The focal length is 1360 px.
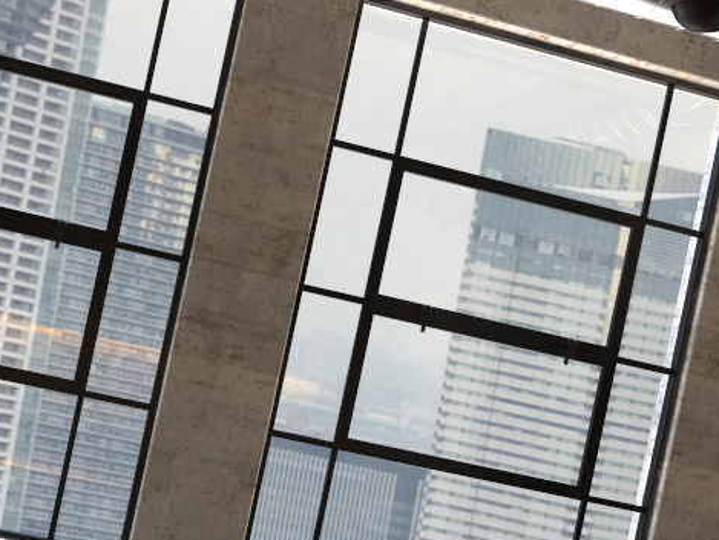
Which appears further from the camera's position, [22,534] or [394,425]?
[394,425]

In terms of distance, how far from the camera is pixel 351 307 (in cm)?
578

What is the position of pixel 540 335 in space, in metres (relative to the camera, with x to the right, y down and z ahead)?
(0.78, 0.29, 5.97)

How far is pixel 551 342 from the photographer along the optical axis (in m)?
5.98

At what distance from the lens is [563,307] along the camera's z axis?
6.01 metres

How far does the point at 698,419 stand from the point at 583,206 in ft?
3.51

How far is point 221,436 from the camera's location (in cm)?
554

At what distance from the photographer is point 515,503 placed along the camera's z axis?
19.4 ft

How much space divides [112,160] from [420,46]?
140cm

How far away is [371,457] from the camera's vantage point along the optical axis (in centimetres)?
577

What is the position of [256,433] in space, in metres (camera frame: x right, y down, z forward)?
(-0.42, 0.68, 5.58)

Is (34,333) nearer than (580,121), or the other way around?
(34,333)

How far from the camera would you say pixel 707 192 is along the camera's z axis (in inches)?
244

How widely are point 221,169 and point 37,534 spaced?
167 cm

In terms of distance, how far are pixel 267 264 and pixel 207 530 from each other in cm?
112

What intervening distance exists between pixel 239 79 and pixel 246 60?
3.2 inches

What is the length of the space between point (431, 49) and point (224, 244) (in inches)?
48.9

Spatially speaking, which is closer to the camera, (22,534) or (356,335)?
(22,534)

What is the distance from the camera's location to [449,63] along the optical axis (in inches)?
234

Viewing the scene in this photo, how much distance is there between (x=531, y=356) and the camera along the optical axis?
19.6 feet

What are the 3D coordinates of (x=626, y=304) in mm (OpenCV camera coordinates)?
(1171, 156, 6077)
